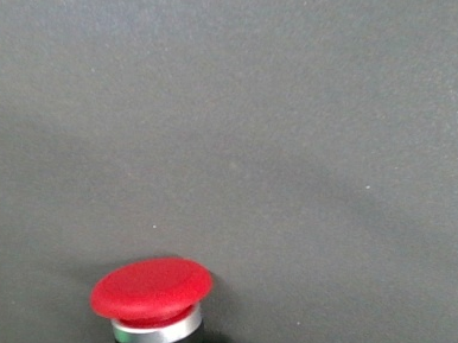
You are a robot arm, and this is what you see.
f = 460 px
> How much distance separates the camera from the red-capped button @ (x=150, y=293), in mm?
136
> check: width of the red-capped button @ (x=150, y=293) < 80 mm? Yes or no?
yes
